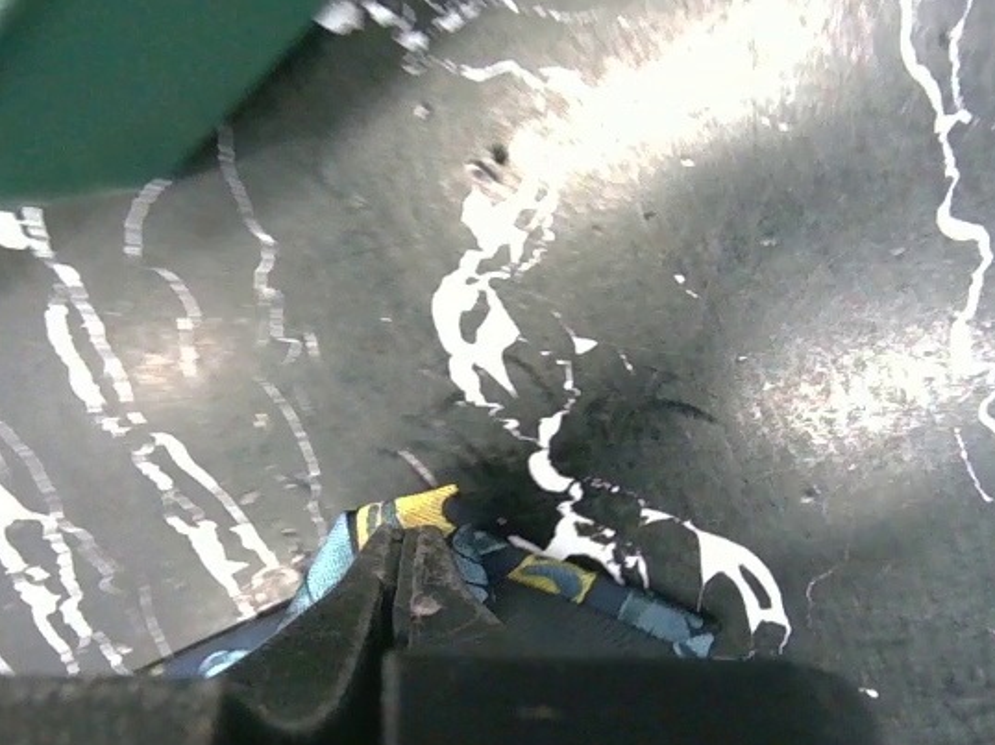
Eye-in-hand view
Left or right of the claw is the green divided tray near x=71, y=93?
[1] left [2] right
[1]
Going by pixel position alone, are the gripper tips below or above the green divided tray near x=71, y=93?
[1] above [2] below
[2]
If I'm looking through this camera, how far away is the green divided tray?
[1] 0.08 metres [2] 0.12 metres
[2]
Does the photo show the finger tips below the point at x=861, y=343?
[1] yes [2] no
[1]
